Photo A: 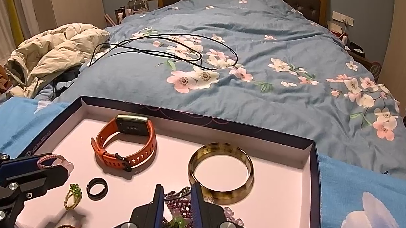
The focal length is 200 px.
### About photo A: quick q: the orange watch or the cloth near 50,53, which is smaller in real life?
The orange watch.

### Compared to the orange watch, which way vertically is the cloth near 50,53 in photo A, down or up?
Up.

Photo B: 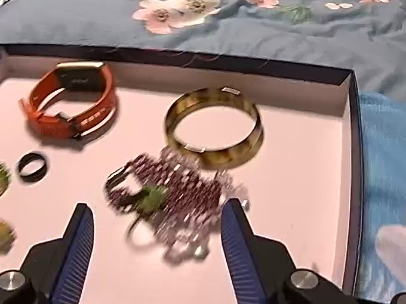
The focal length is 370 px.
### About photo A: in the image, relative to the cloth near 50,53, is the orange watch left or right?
Right.

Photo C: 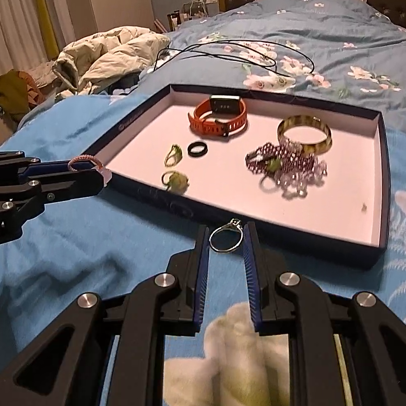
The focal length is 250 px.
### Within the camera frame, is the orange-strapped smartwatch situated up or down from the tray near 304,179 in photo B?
Up.

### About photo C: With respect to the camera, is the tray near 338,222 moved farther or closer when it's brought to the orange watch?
Farther.

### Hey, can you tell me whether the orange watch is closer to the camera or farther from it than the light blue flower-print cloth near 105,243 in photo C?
Farther.

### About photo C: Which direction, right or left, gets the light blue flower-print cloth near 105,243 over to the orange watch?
Right.

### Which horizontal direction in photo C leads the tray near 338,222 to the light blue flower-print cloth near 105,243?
Left.

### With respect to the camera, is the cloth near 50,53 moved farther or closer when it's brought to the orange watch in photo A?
Closer.

